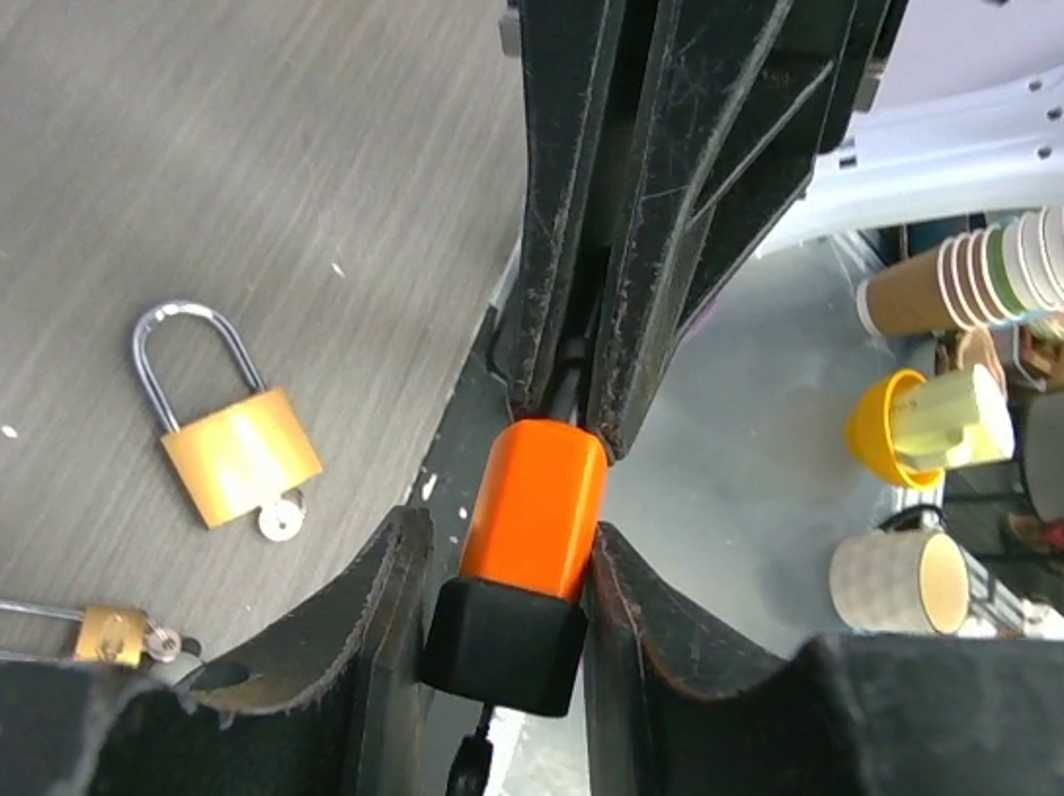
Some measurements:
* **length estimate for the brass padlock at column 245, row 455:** 4.5 in
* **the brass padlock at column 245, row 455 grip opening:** 2.2 in
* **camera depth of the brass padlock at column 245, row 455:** 14.9 in
